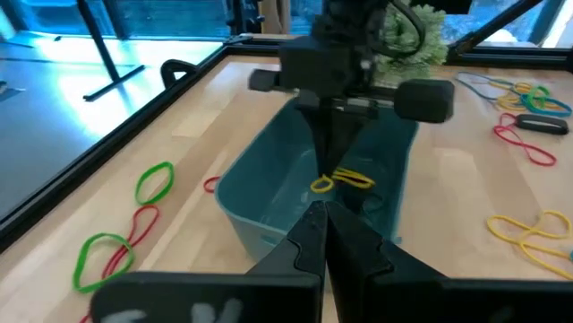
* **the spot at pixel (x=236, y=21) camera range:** 176.6 cm
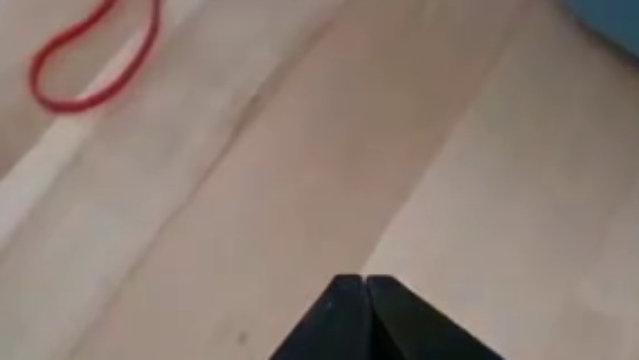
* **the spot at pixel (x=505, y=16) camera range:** 22.0 cm
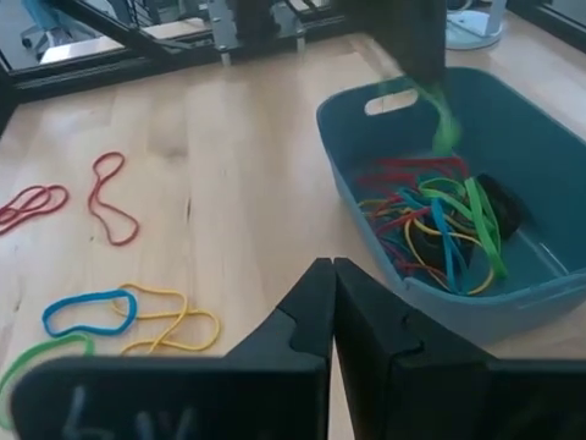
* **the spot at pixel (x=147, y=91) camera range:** 53.5 cm
